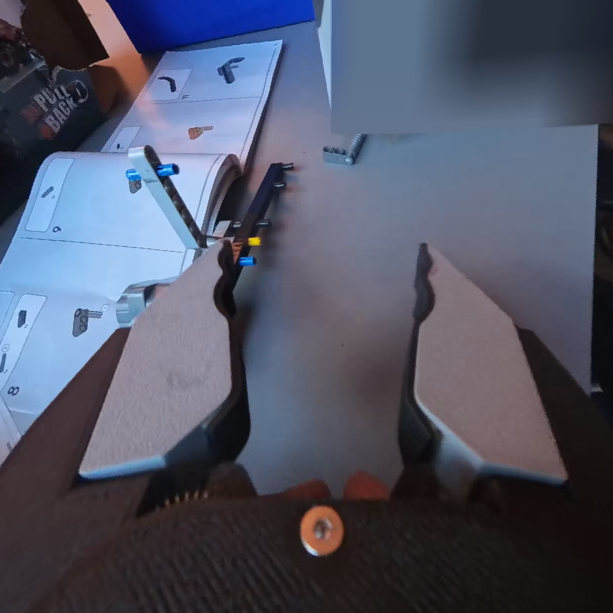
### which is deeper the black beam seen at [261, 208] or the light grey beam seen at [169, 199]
The black beam

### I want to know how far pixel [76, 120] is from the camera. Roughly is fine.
298 mm

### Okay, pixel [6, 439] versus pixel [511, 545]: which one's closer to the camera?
Pixel [511, 545]

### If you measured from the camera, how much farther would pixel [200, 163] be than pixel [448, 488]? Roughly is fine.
156 mm

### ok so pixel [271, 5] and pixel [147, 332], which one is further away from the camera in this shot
Pixel [271, 5]

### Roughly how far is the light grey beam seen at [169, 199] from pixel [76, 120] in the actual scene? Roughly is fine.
212 mm

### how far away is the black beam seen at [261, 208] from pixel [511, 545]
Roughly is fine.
200 mm

